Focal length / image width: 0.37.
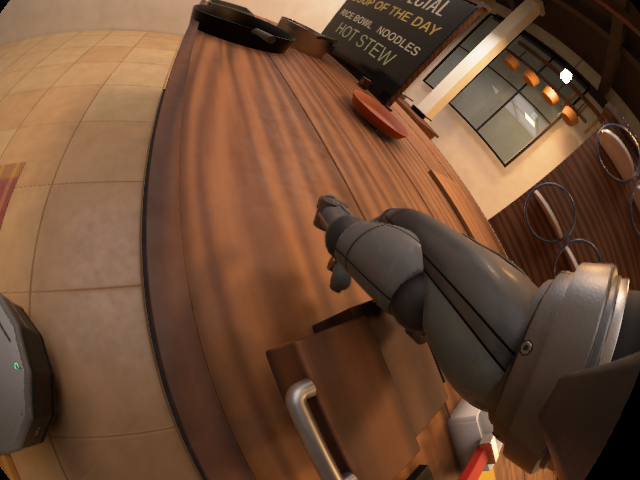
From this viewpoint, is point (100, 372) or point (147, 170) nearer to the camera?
point (100, 372)

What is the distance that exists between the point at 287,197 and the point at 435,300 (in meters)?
0.24

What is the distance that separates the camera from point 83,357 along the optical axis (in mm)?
492

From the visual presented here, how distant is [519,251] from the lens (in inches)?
38.19

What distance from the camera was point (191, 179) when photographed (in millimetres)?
223

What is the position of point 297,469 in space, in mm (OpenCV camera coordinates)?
(-18, 187, 127)

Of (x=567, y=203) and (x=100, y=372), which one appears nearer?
(x=100, y=372)

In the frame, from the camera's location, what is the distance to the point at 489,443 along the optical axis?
15.8cm

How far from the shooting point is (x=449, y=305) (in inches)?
2.48

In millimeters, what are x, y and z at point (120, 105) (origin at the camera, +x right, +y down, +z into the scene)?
(-1506, -1015, 1121)

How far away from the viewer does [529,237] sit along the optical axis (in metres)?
0.92

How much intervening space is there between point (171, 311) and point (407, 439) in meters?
0.17

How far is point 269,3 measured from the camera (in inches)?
90.56

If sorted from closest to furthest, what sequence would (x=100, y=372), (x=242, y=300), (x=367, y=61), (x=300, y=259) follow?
(x=242, y=300)
(x=300, y=259)
(x=100, y=372)
(x=367, y=61)

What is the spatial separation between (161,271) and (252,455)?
153mm

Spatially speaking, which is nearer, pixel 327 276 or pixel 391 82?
pixel 327 276

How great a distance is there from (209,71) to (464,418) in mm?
739

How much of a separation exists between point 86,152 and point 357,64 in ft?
5.69

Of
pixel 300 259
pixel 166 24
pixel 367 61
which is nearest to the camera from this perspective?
pixel 300 259

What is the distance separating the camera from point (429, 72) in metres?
4.35

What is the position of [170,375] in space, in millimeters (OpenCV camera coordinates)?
(-90, 82, 106)

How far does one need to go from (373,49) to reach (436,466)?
1663 millimetres

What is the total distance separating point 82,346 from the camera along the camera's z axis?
1.675 feet
